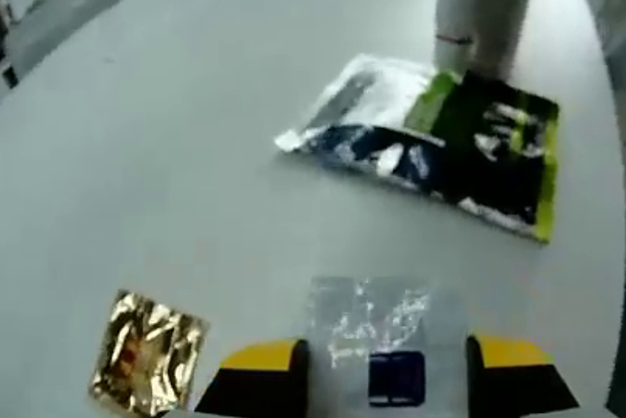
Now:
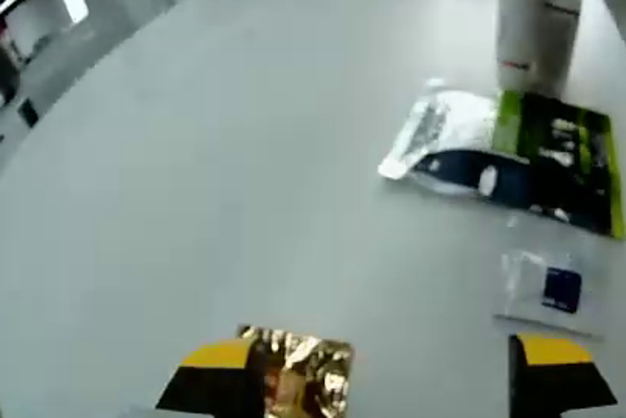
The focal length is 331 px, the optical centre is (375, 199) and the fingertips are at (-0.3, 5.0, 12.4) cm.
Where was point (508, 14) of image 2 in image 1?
out of view
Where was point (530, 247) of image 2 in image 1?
[423, 240]
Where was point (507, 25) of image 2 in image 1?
out of view
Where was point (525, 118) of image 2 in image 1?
[453, 97]
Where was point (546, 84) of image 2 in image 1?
[488, 65]
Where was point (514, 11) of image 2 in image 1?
out of view
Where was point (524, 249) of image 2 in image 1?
[415, 241]
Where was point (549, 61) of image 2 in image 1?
[492, 39]
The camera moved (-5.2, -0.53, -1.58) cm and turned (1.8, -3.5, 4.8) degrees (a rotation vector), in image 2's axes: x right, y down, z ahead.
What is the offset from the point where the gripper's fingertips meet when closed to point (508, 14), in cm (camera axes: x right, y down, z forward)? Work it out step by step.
Match in image 1: out of view, so can't triangulate
Depth by eye ≈ 19.3 cm
Right of the camera ≈ 9.4 cm
Down from the camera ≈ -13.0 cm
Offset = (right, down, depth) - fingertips = (9.4, -13.0, 19.3) - (-0.3, 5.0, 12.4) = (9.7, -18.0, 6.9) cm
If I closed now, would that point be between the fingertips? no
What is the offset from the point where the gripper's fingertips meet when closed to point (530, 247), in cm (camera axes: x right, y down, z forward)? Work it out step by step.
Match in image 1: (423, 240)
Lens distortion: too large to triangulate
Depth by eye ≈ 16.5 cm
Right of the camera ≈ 8.5 cm
Down from the camera ≈ 2.6 cm
Offset = (right, down, depth) - fingertips = (8.5, 2.6, 16.5) - (-0.3, 5.0, 12.4) = (8.8, -2.4, 4.1) cm
If I closed now, would that point be between the fingertips? no
